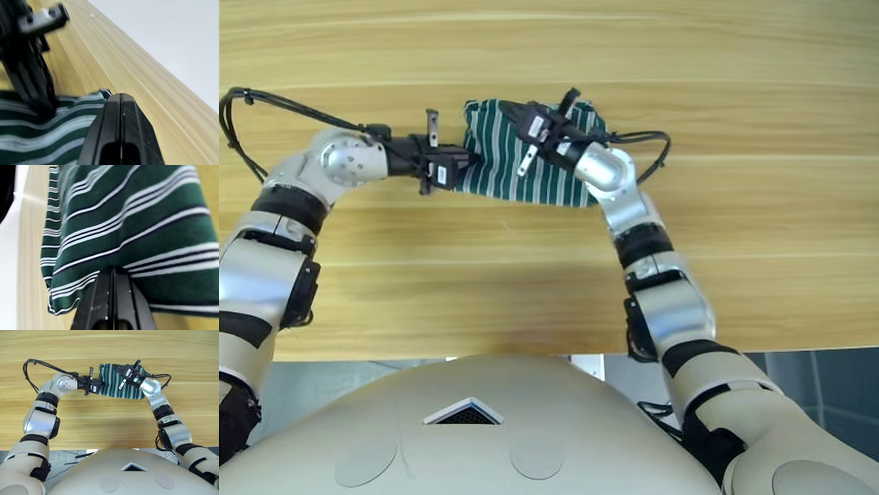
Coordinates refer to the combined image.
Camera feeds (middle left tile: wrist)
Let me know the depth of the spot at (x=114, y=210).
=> 0.107 m
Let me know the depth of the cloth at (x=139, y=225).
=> 0.086 m
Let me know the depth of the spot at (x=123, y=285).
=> 0.067 m
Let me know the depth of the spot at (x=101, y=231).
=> 0.111 m
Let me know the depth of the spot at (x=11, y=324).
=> 0.451 m
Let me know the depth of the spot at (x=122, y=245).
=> 0.095 m
